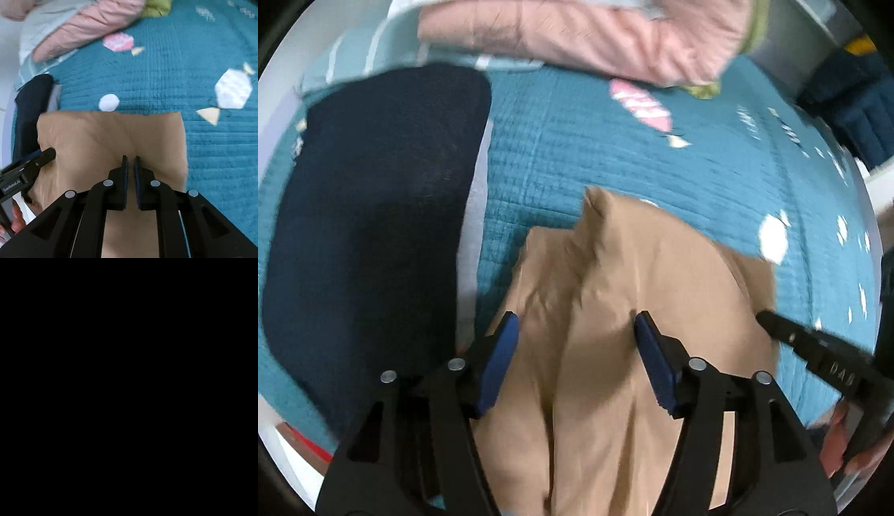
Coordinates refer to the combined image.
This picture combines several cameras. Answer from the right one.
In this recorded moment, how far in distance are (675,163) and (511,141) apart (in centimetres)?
19.0

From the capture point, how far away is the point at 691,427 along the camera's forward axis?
4.6cm

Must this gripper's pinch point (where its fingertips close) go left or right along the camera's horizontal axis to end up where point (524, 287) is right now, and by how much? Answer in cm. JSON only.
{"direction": "left", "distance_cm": 2.9}

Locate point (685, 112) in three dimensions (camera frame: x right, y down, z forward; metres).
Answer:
(0.165, -0.216, 0.297)

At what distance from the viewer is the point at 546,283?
0.135m

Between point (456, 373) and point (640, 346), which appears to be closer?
point (456, 373)

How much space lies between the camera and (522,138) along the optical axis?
0.227m

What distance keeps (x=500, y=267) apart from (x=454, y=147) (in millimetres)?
102

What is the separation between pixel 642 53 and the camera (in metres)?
0.220

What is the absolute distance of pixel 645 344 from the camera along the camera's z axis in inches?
3.92

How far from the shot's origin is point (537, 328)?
0.123 m

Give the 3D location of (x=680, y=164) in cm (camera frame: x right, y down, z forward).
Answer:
(12.7, -11.2, 26.5)

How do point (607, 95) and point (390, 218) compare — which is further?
point (607, 95)

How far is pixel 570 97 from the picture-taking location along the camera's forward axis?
0.836 ft

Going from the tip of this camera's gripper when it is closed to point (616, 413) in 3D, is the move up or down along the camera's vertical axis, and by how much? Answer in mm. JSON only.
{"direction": "down", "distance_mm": 41}

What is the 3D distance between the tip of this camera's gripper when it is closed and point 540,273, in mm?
33

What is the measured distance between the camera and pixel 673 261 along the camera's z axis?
0.129 metres

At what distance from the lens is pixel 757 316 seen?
0.148 metres

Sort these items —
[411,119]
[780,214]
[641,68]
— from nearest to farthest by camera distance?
[411,119] → [641,68] → [780,214]

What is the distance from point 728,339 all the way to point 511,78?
35.8 centimetres

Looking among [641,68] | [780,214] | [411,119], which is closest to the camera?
[411,119]

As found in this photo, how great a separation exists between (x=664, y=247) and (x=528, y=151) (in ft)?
0.557

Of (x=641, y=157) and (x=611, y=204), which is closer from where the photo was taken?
(x=611, y=204)

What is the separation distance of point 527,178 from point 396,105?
0.141 metres

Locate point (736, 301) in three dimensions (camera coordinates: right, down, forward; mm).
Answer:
(113, 32, 143)

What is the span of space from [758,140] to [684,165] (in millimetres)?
257

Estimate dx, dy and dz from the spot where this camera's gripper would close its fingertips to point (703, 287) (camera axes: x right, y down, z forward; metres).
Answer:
(0.078, -0.015, 0.004)
